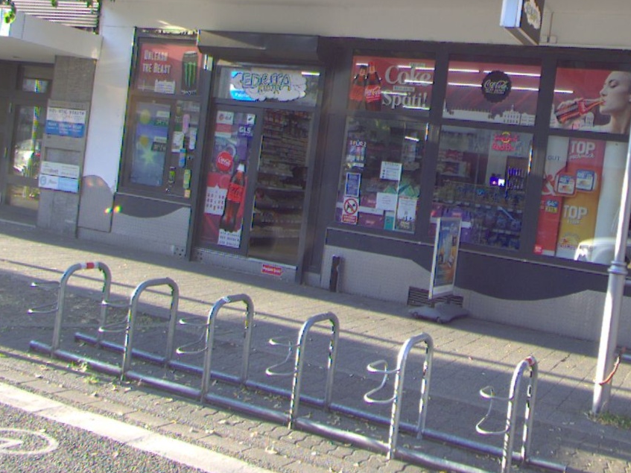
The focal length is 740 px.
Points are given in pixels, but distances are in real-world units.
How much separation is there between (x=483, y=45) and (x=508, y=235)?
2551mm

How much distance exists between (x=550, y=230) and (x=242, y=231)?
4.42 meters

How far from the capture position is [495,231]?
999 centimetres

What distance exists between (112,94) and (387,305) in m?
5.69

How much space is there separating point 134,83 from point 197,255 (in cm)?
284

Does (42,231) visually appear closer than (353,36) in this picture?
No

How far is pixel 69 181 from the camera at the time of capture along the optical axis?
12.3 meters

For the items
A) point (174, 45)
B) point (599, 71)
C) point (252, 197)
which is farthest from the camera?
point (174, 45)

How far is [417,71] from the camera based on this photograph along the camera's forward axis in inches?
363

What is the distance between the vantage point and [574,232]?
8.27m

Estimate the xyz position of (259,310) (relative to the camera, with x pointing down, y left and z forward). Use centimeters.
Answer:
(77, 58, 827)

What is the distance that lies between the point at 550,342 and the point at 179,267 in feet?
17.1

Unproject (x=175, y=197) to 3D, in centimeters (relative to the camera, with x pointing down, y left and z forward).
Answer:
(-56, 203, 1136)

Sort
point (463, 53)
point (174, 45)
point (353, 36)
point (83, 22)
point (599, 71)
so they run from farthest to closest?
point (83, 22) > point (174, 45) > point (353, 36) > point (463, 53) > point (599, 71)

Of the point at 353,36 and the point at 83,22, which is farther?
the point at 83,22

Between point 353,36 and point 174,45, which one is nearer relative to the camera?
point 353,36

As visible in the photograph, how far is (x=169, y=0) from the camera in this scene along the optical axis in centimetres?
1115

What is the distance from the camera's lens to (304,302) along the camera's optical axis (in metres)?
8.90

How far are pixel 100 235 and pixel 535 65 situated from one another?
721 cm

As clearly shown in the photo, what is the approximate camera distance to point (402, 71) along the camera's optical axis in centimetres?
935

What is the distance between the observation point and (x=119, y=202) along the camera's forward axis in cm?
1191

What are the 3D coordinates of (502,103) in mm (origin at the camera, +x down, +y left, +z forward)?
(-1549, -2270, 8659)

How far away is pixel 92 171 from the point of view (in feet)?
40.2
